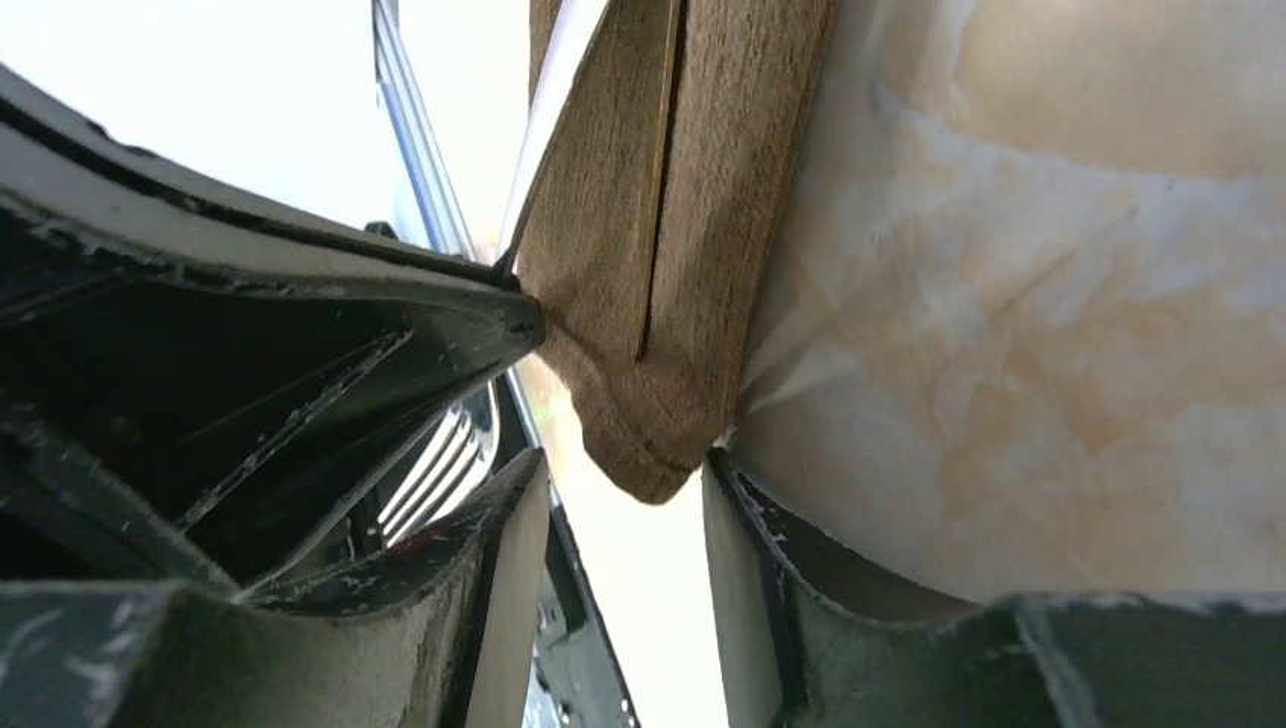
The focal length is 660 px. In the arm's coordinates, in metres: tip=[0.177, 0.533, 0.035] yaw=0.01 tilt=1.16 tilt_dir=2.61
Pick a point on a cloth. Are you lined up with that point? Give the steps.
Cloth: pixel (663, 188)
Going straight down, the gripper lands at: (625, 458)
Gap right in the picture: about 0.008 m
Gap up in the picture: about 0.060 m
Picture right, in the arm's axes = (cos(yaw), sin(yaw)) = (cos(0.01), sin(0.01)) = (1.000, 0.010)
Picture up, in the arm's axes = (-sin(yaw), cos(yaw)) = (-0.010, 1.000)
Move = gap right * picture right + gap up * picture up = 0.008 * (1.000, 0.010) + 0.060 * (-0.010, 1.000) = (0.007, 0.060) m
Goal = tip + move = (0.177, 0.533) + (0.007, 0.060) = (0.184, 0.593) m
Distance to move = sqrt(0.007^2 + 0.060^2) = 0.060 m
Lined up (within 0.02 m)? 0.060 >= 0.02, so no
